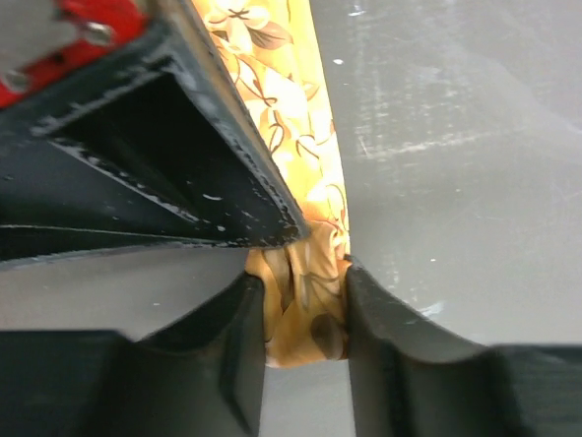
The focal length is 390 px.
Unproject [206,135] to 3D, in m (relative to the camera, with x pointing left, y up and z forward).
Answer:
(0.017, 0.017, 0.080)

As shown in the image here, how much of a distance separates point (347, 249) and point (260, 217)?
0.122 ft

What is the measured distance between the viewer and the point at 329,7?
12.8 cm

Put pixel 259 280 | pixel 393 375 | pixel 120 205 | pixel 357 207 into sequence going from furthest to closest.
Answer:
pixel 357 207 → pixel 259 280 → pixel 120 205 → pixel 393 375

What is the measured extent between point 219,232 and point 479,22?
111 millimetres

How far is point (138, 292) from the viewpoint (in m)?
0.160

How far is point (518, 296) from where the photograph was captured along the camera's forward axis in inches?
5.98

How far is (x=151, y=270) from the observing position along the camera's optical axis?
157 millimetres

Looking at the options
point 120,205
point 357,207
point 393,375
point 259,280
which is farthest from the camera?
point 357,207

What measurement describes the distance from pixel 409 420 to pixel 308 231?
0.068 m

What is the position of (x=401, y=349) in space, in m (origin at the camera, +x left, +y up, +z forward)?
(-0.019, -0.023, 0.065)

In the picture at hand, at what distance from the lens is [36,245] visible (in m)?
0.086

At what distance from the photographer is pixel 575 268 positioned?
0.484 feet

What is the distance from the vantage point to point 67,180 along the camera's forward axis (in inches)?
3.16

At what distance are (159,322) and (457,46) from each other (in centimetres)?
15.6

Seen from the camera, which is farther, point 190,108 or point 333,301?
point 333,301

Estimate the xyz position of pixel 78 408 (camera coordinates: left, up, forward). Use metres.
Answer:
(0.018, -0.016, 0.034)

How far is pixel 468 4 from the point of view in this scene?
125 mm

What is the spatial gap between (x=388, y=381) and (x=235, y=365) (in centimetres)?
3.2

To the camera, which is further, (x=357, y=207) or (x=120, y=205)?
(x=357, y=207)

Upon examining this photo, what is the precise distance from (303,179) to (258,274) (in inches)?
1.33

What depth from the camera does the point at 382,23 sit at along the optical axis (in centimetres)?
12.8

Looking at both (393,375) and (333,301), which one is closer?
(393,375)
